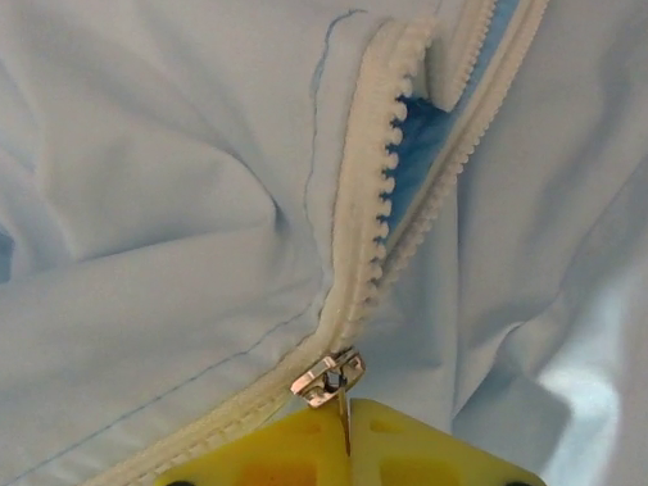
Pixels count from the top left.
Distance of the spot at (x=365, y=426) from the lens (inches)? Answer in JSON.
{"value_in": 3.1}
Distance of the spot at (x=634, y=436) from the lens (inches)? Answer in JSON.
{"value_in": 6.9}
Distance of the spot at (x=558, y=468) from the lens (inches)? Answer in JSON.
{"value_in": 7.0}
